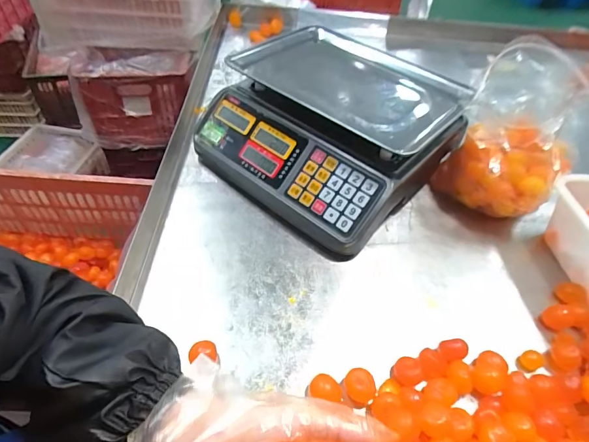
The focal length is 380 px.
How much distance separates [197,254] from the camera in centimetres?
51.7

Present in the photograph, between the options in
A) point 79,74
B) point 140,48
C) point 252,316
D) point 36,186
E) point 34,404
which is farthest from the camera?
point 140,48

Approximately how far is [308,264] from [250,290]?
0.291 feet

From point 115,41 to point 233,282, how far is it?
1.066 m

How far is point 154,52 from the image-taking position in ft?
3.914

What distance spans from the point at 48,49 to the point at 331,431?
1.385 meters

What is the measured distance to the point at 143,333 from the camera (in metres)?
0.308

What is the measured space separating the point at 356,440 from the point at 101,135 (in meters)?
1.217

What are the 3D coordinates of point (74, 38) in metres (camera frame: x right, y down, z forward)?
(-0.675, -0.557, 1.161)

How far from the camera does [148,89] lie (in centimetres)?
113.8

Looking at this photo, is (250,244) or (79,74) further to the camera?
(79,74)

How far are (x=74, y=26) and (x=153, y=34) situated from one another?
0.764ft

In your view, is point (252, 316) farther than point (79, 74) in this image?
No

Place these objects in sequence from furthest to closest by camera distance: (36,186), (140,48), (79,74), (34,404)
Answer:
(140,48) → (79,74) → (36,186) → (34,404)

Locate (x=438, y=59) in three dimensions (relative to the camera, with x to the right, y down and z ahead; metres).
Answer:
(0.394, -0.442, 1.037)

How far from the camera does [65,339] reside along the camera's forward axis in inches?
10.54

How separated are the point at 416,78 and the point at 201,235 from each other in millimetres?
428

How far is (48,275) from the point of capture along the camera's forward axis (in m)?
0.298

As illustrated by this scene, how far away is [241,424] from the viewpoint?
0.842ft

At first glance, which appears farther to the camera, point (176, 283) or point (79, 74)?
point (79, 74)

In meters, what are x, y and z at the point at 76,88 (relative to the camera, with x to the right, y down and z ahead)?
(-0.630, -0.383, 1.097)

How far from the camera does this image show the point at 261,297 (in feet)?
1.563

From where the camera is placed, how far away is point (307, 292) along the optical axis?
1.597ft
